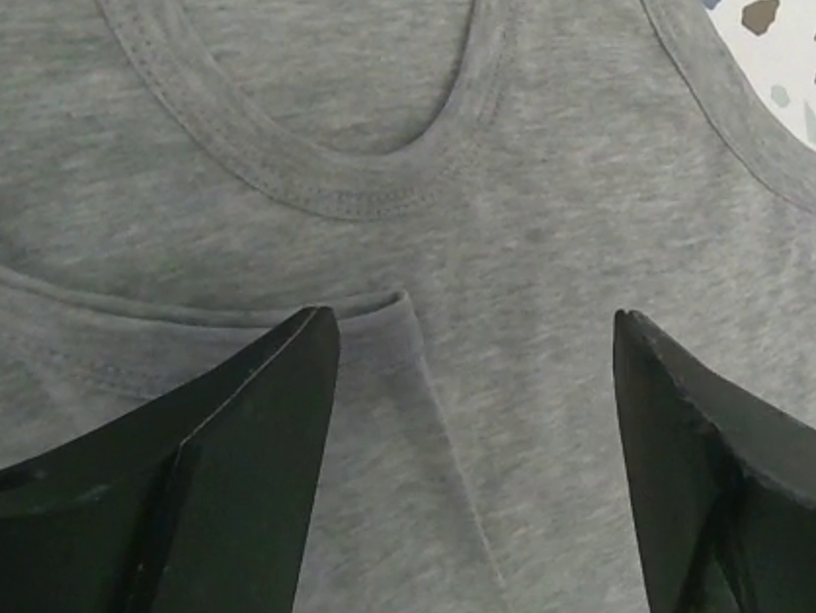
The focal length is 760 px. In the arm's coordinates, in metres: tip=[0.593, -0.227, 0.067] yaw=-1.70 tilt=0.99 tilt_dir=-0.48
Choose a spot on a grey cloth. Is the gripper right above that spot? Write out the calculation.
Grey cloth: pixel (243, 55)
Going straight down, the gripper lands at: (391, 307)
Gap right in the picture ≈ -0.038 m
Gap up in the picture ≈ 0.058 m
Picture right, in the arm's axes = (cos(yaw), sin(yaw)) = (cos(-1.70), sin(-1.70)) = (-0.129, -0.992)
Picture up, in the arm's axes = (-sin(yaw), cos(yaw)) = (0.992, -0.129)
Move = gap right · picture right + gap up · picture up = -0.038 · (-0.129, -0.992) + 0.058 · (0.992, -0.129) = (0.062, 0.030) m
New position = tip + move = (0.593, -0.227) + (0.062, 0.030) = (0.655, -0.197) m
Distance to move = √(0.062² + 0.030²) = 0.069 m
Lined up (within 0.02 m)? 0.069 ≥ 0.02, so no
